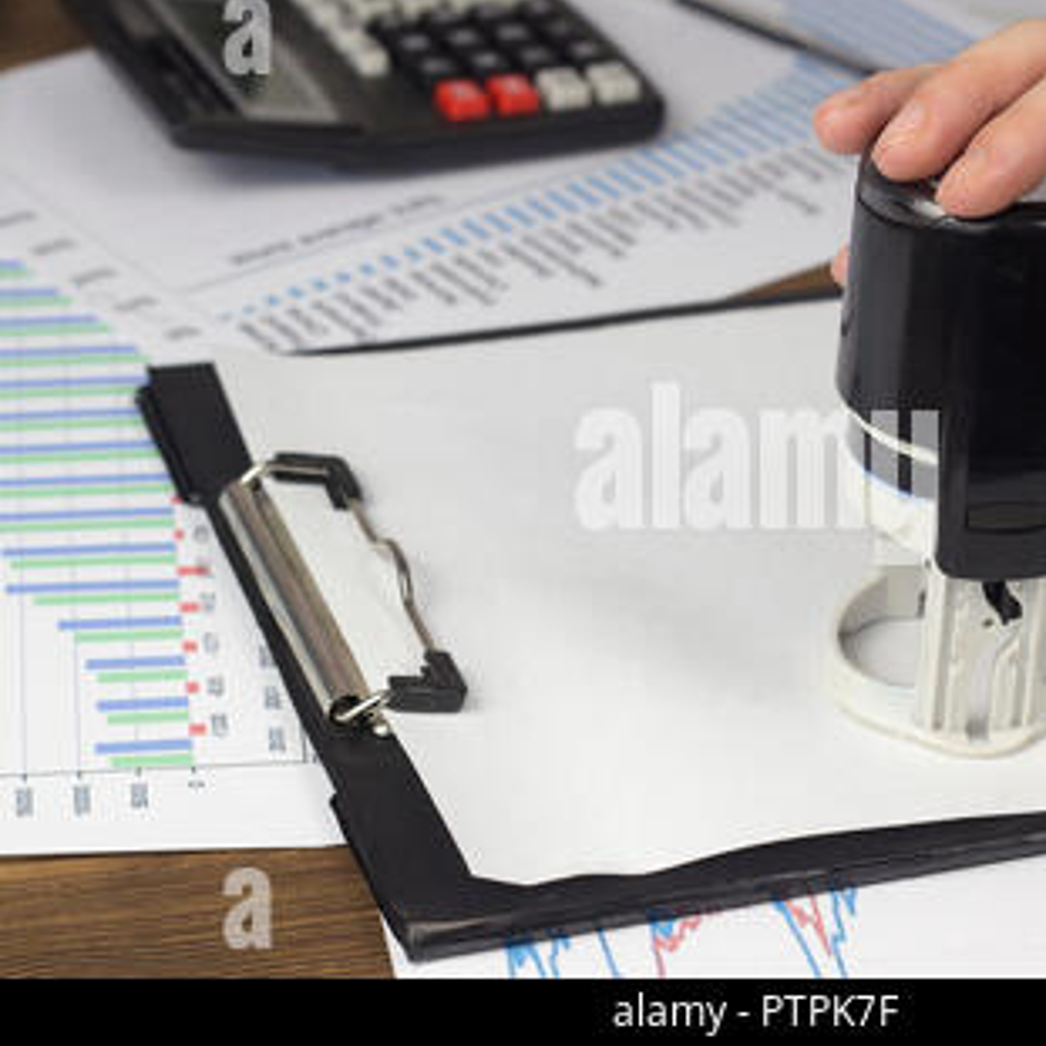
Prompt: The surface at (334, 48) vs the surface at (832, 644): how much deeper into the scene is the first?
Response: The offset in depth of the surface at (334, 48) relative to the surface at (832, 644) is 29.4 cm.

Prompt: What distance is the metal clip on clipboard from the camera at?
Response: The metal clip on clipboard is at a depth of 85.1 cm.

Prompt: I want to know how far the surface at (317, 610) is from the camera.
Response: The camera depth at the surface at (317, 610) is 84.9 cm.

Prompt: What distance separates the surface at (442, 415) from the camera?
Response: In camera coordinates, the surface at (442, 415) has a depth of 95.0 cm.

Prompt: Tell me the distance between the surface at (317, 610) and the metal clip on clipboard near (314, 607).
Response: A straight line from the surface at (317, 610) to the metal clip on clipboard near (314, 607) would be 0.2 cm long.

